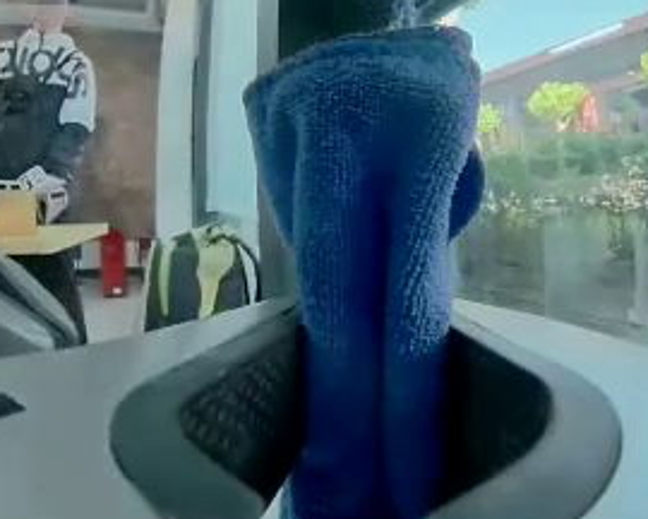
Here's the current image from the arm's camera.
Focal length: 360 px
> From the camera's point of view, is pixel (356,359) more than 5 cm away?
Yes
> What's the camera depth reading for pixel (486,272)?
28 cm.
> Would you say pixel (522,118) sits under 40 cm away from the camera?
Yes
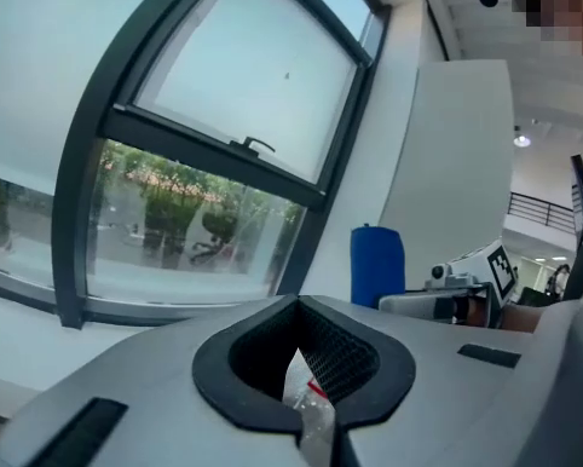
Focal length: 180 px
> From the camera's point of view, is pixel (454,270) more than 31 cm away?
No
> What's the camera depth reading for pixel (391,55)?
66 cm.
> Would you say pixel (340,322) sits under 3.8 cm away from the camera?
No
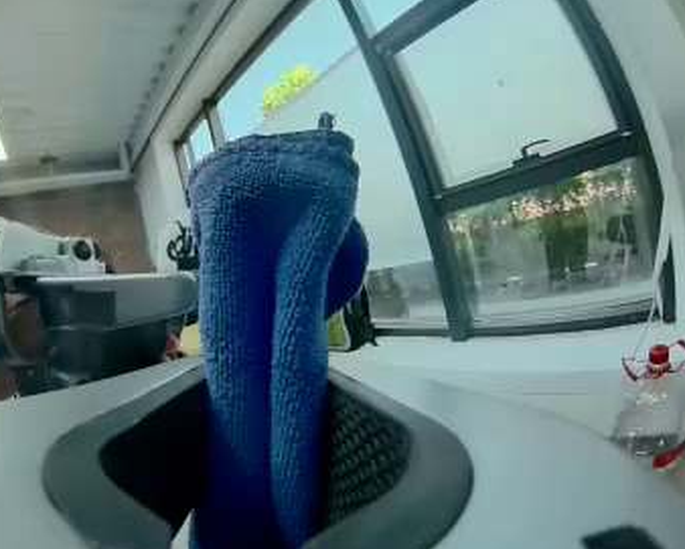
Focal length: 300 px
> From the camera's point of view, is pixel (367,29) more than 200 cm away?
No
> What's the camera depth reading for pixel (534,327)?
137 cm.
> Would you say pixel (392,223) sits under 100 cm away from the camera?
No
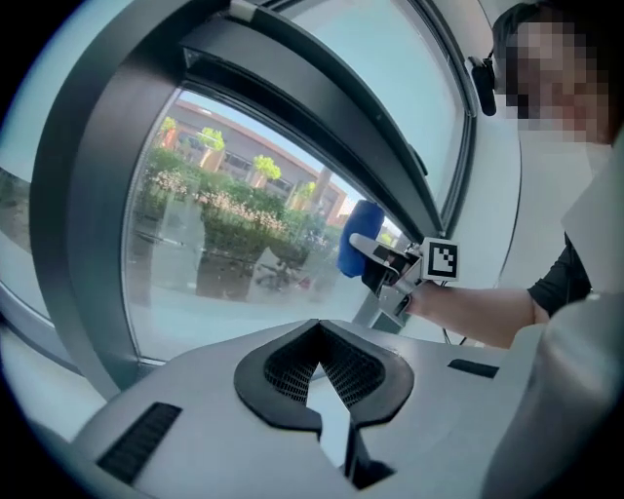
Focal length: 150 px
> From the camera's point of view, is pixel (423,221) more than 85 cm away?
No
> What's the camera depth reading for pixel (219,305)?
30 cm.
> Would you say pixel (286,210) sits under 20 cm away from the camera?
No
